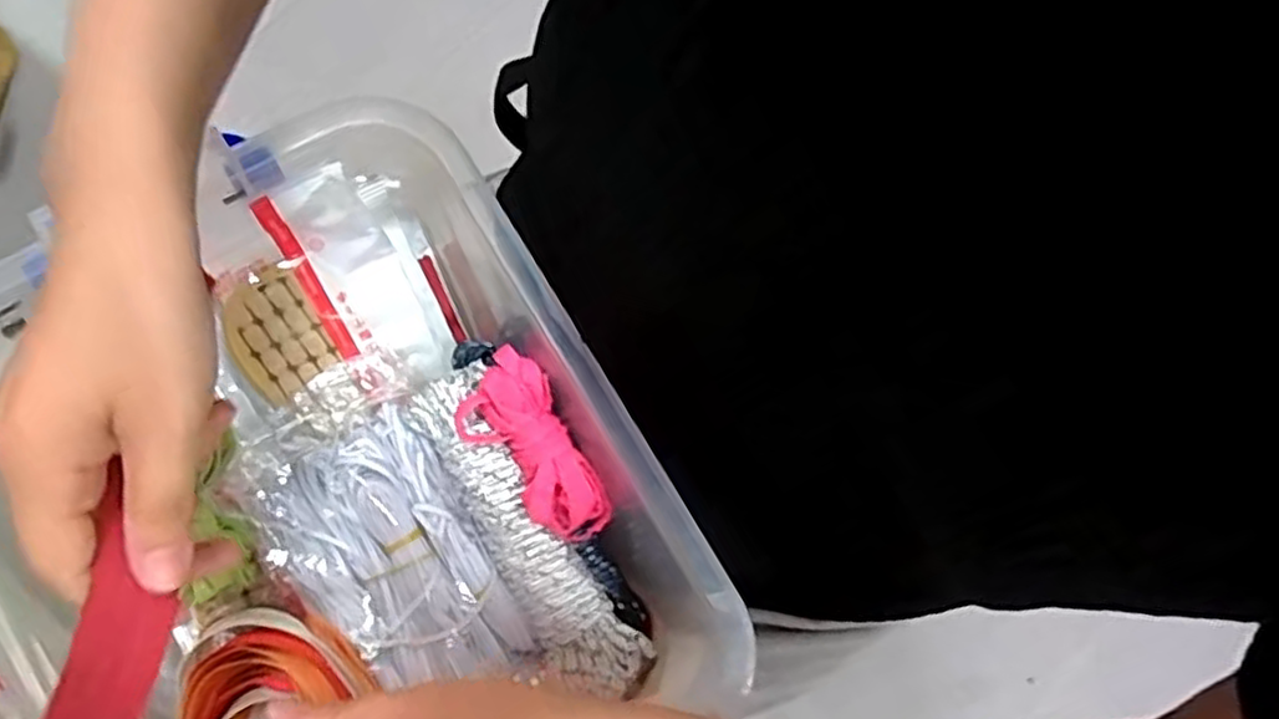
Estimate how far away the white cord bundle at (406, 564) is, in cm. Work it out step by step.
Edge pixels: (301, 419), (446, 681)
Physical span ≈ 13.9 cm
Span in the image = √((446 - 301)² + (681 - 419)²) = 299 px
Focal length ≈ 820 px
Depth = focal length · physical span / span in the image = 820 · 13.9 / 299 = 38.1 cm
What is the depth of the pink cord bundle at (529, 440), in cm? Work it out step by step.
Edge pixels: (479, 379), (606, 526)
Physical span ≈ 8.6 cm
Span in the image = √((606 - 479)² + (526 - 379)²) = 194 px
Depth = focal length · physical span / span in the image = 820 · 8.6 / 194 = 36.4 cm
